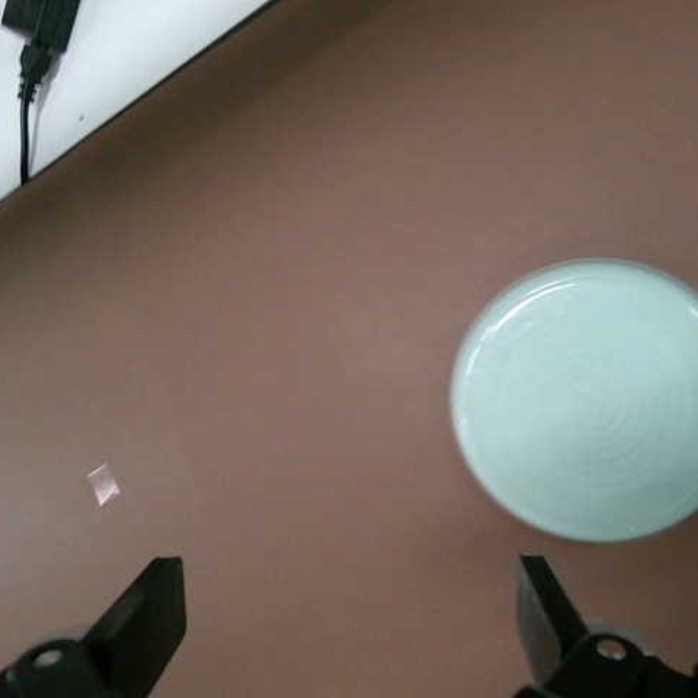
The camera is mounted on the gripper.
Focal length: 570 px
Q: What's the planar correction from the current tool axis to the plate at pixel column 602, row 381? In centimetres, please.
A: 14.0 centimetres right, 3.1 centimetres up
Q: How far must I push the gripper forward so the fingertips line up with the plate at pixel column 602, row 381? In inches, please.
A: 6.9 inches
